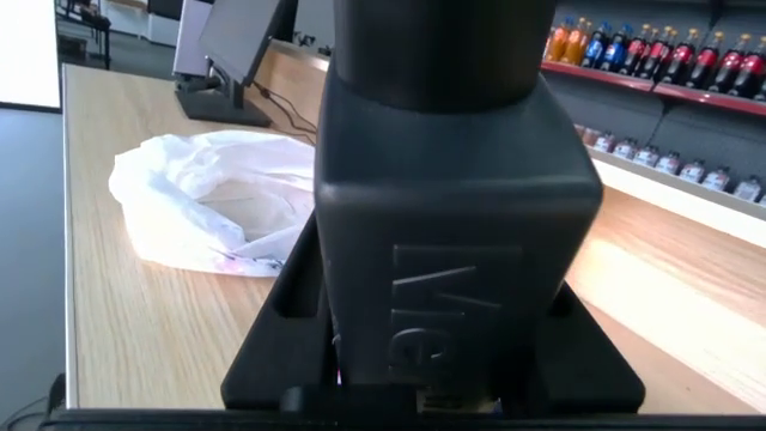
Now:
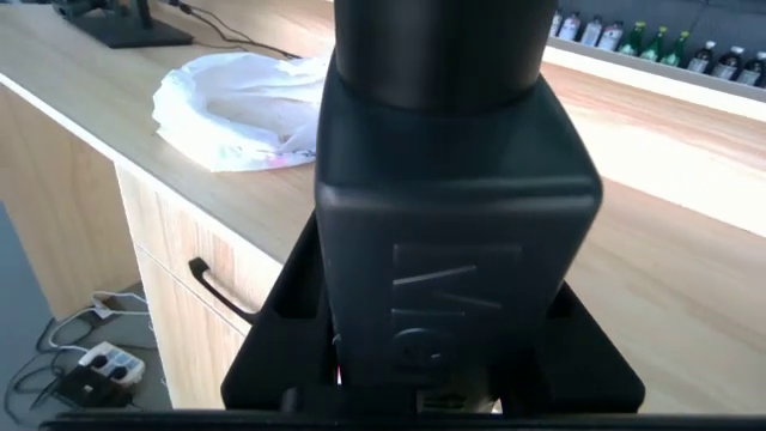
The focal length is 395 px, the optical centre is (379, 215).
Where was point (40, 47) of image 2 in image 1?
[128, 107]
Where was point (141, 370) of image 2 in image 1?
out of view
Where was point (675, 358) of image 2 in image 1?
out of view
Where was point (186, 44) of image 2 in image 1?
[262, 127]
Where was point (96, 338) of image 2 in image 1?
hidden
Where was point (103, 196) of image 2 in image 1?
hidden
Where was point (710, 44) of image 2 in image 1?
out of view
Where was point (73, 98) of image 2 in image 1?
[100, 150]
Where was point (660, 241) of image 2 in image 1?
out of view
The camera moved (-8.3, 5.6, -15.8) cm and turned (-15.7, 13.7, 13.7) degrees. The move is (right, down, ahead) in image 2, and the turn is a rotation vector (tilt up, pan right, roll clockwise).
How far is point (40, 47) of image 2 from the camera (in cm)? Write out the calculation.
Same point in image 1: (128, 107)
Lens distortion: small
Without the rotation = (128, 107) rotated by (15.7, -13.7, -13.7) degrees = (-119, 39)
Shift in x = -119 - 40 = -159 px
Pixels from centre = -119 - 379 = -498 px
Depth = (focal length * move right - pixels from centre * move ahead) / shift = (395 * (-8.3) - (-498) * (-15.8)) / (-159) = (-3278.5 - 7868.4) / (-159) = -11146.9 / (-159) = 70.1 cm
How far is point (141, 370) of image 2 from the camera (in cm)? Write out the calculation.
Same point in image 1: out of view, so can't triangulate
Depth by eye ~ 117.0 cm
